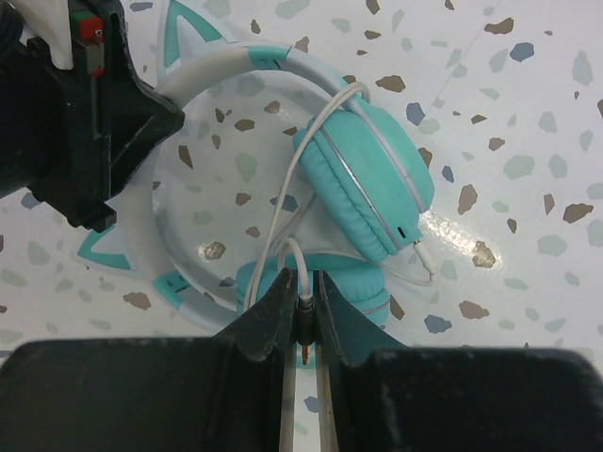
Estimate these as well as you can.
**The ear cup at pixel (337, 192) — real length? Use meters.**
0.072 meters

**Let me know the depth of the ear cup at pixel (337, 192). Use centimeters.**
19.2 centimeters

